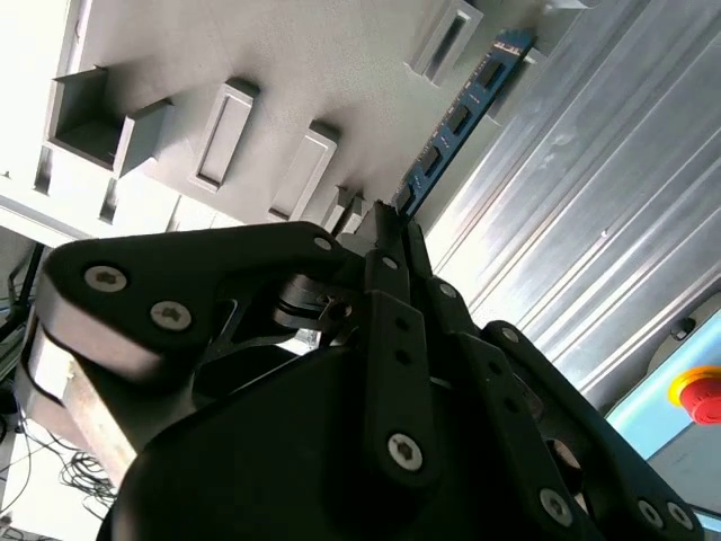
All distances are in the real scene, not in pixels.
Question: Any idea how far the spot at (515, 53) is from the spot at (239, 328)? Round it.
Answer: The real-world distance between the spot at (515, 53) and the spot at (239, 328) is approximately 12cm.

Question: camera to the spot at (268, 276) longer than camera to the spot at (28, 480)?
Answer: no

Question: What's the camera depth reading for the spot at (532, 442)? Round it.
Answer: From where the picture was taken, the spot at (532, 442) is about 8cm away.

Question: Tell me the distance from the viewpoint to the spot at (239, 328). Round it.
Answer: The spot at (239, 328) lies at roughly 10cm from the camera.

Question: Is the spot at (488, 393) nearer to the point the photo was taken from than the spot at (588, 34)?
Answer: yes

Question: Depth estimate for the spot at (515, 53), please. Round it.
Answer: From the lens, the spot at (515, 53) is about 15cm away.

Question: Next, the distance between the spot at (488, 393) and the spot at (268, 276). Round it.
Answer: The real-world distance between the spot at (488, 393) and the spot at (268, 276) is approximately 5cm.

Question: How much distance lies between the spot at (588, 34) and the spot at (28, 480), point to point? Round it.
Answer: The distance separating the spot at (588, 34) and the spot at (28, 480) is roughly 211cm.

